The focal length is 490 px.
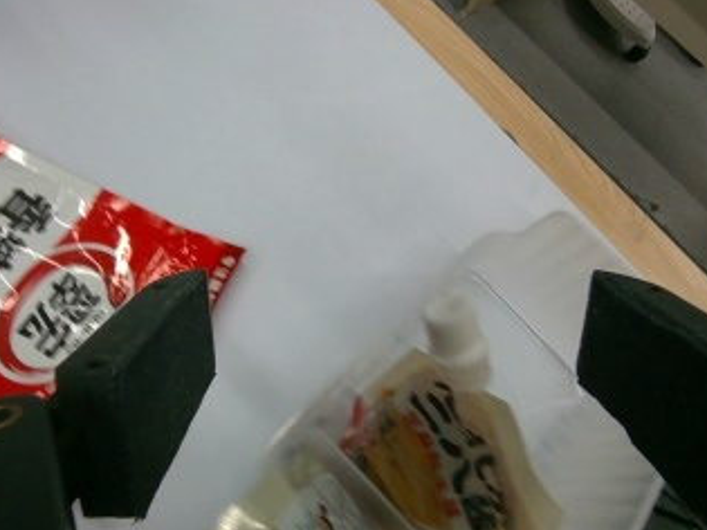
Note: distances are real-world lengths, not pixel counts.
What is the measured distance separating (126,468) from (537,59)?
1.709m

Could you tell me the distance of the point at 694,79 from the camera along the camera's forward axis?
5.654 feet

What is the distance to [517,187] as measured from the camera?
41.3 cm

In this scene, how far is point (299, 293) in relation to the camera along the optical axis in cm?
31.8

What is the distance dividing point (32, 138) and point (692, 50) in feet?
4.616

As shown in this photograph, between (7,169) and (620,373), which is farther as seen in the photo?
(7,169)

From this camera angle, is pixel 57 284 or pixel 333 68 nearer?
pixel 57 284

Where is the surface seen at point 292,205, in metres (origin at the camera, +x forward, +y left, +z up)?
(0.344, 0.042, 0.042)

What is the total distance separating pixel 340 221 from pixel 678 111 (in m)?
1.743

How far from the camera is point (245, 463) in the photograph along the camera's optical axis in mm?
267

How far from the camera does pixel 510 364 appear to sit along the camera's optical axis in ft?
1.118

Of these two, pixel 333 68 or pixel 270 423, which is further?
pixel 333 68

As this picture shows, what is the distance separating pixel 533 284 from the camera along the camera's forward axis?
0.335 meters

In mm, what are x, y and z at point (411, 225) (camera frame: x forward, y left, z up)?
(366, -44, 29)

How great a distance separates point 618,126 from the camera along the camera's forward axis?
1492 mm

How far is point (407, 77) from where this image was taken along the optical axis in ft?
1.411

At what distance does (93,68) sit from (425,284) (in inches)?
11.08

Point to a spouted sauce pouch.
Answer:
(441, 434)
